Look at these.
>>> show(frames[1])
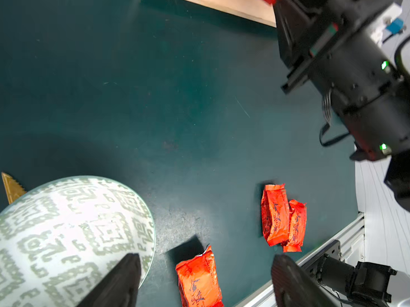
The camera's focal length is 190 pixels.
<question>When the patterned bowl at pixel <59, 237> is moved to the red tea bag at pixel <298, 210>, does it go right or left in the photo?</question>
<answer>right</answer>
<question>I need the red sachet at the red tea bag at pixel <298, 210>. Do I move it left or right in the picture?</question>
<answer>right</answer>
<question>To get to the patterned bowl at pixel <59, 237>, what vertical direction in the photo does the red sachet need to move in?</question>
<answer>up</answer>
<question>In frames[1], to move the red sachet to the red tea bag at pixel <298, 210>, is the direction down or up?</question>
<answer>up</answer>
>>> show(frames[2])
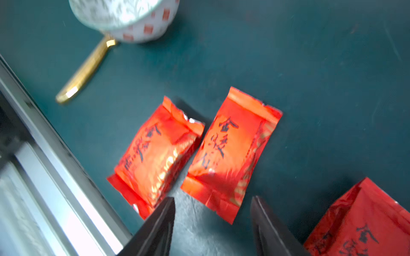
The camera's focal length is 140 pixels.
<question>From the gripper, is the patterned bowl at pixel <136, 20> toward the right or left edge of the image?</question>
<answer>left</answer>
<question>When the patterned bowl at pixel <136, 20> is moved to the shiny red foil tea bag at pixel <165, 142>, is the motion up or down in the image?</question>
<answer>down</answer>
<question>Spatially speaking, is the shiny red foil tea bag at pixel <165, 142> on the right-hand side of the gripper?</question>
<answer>No</answer>
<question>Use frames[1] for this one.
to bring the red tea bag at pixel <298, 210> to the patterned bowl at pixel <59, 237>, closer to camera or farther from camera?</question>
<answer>closer</answer>
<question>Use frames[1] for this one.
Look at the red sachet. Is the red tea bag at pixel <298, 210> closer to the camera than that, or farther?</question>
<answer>farther</answer>
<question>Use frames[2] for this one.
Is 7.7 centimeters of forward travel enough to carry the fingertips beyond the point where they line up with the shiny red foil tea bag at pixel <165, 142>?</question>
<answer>Yes</answer>
